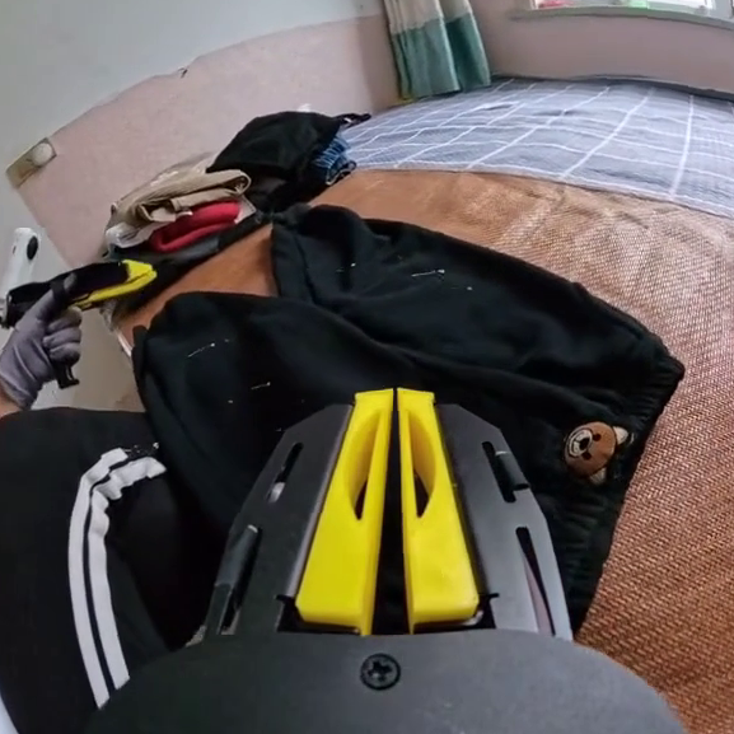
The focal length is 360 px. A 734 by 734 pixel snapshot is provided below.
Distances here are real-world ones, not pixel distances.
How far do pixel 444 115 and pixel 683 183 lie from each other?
3.392 feet

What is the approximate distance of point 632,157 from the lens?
0.558 m

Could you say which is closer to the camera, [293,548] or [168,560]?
[293,548]

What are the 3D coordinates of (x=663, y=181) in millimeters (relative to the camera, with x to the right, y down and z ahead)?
(522, -357, 457)

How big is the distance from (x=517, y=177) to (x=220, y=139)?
1334mm

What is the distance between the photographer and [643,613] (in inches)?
5.32

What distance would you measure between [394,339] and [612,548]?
0.846 ft

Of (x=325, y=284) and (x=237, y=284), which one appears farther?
(x=237, y=284)

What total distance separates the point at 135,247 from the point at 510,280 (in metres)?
0.716

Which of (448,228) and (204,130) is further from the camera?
(204,130)

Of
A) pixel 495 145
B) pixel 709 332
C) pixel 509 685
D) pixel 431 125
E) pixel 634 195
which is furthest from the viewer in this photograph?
pixel 431 125

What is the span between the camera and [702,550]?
0.141 metres

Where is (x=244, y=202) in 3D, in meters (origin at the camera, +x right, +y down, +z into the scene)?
(-0.280, -0.370, 0.745)

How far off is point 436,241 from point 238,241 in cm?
50.5

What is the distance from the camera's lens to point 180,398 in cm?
41.0

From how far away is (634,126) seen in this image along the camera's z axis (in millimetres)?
703

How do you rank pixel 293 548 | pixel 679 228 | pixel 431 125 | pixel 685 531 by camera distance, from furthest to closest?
pixel 431 125 > pixel 679 228 > pixel 685 531 > pixel 293 548

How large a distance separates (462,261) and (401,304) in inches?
3.91

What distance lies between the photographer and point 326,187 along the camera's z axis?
2.719 feet

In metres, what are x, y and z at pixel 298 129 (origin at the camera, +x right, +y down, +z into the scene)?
(-0.174, -0.563, 0.745)

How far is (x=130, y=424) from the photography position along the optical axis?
1.119ft

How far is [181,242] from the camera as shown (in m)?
0.673

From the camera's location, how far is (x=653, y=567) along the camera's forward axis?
0.150m
